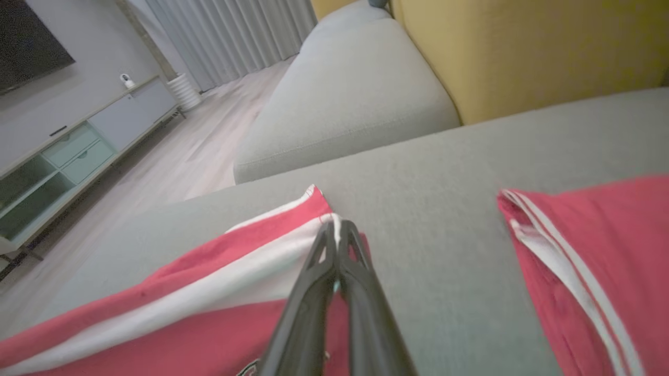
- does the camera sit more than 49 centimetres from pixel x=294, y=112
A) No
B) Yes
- B)
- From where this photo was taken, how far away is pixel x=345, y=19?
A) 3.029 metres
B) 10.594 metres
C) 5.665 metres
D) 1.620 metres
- D)
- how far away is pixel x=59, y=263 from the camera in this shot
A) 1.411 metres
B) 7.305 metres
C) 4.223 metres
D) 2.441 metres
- A)
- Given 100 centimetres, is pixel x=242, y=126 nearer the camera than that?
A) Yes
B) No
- B)
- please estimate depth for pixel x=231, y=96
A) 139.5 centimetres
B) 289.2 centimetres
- B)
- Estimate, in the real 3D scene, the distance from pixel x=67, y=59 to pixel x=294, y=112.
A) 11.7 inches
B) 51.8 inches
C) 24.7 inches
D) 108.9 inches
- D)
